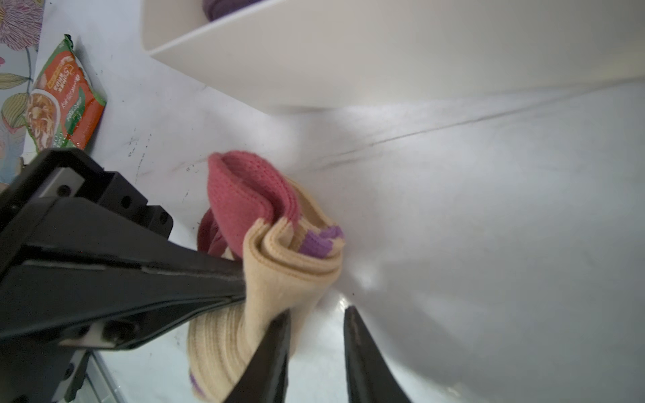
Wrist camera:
Out of the surface at (x=166, y=96) and the surface at (x=503, y=242), the one further from the camera is the surface at (x=166, y=96).
Given the surface at (x=330, y=368) and the surface at (x=145, y=148), the farther one from the lens is the surface at (x=145, y=148).
Given the surface at (x=502, y=329) and the surface at (x=98, y=189), the farther one from the lens is the surface at (x=98, y=189).
Along the camera's viewing axis, the surface at (x=223, y=219) is 8.9 centimeters out.
